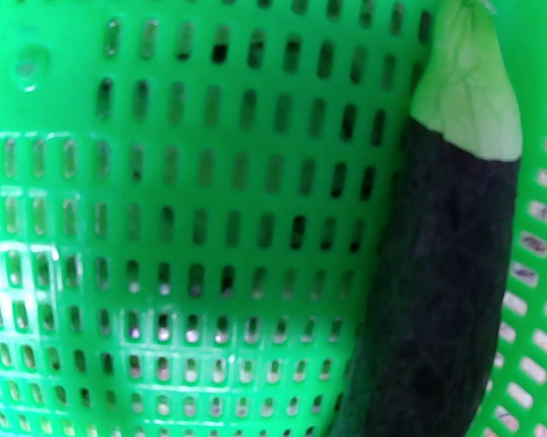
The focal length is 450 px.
1. Is it pixel x=468, y=200 or pixel x=262, y=415 that's farther from the camera? Answer in JSON.
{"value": "pixel x=262, y=415"}
2. What's the depth to pixel x=29, y=425 (cm)? Answer in JSON.
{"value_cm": 9.8}
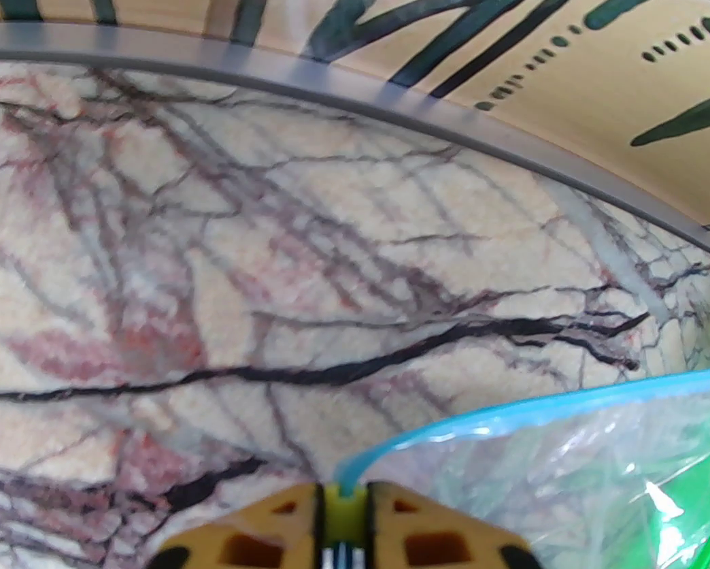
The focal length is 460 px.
3. What's the depth to pixel x=690, y=49 (cm)? Answer in JSON.
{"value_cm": 16.1}
